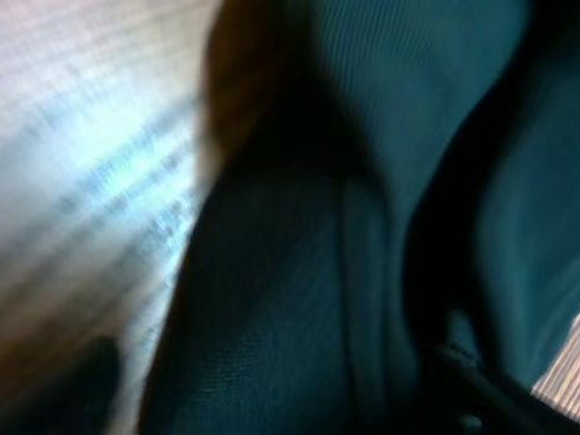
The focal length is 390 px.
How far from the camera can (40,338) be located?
0.095 m

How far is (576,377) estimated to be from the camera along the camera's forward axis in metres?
0.192

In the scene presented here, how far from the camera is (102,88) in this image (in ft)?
0.355

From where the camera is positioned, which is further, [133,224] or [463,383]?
[133,224]

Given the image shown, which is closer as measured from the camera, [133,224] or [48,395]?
[48,395]

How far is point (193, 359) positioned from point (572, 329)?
0.186 m

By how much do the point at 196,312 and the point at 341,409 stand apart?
0.051 metres

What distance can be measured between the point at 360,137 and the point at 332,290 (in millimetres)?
44

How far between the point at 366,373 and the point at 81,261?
0.086 metres

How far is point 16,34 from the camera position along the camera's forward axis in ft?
0.328

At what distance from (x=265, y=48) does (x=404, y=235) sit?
0.078m

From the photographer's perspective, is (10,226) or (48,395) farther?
(10,226)

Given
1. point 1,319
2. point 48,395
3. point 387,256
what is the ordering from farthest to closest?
point 387,256, point 1,319, point 48,395

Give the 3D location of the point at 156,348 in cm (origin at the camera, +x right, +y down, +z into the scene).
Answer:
(-3.7, 3.6, 10.7)

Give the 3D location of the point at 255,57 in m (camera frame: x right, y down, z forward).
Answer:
(-0.012, -0.054, 0.132)

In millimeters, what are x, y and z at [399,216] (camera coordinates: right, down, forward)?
(32, 0, 118)

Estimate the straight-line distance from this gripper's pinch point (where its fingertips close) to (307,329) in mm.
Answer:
19

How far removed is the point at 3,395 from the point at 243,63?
0.374 feet

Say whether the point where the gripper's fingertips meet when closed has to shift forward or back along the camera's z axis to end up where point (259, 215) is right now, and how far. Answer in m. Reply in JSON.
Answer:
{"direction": "forward", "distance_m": 0.022}

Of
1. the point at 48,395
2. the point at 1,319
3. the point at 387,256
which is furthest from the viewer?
the point at 387,256

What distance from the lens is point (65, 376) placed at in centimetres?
7.3

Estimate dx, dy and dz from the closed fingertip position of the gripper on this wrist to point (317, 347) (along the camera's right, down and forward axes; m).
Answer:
(0.012, 0.003, 0.017)

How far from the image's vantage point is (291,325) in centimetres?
11.1

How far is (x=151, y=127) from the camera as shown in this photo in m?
0.113

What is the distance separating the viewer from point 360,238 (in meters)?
0.116

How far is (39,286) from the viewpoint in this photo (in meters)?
0.096

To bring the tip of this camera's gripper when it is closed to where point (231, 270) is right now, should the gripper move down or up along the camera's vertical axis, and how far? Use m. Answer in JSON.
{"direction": "up", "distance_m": 0.019}
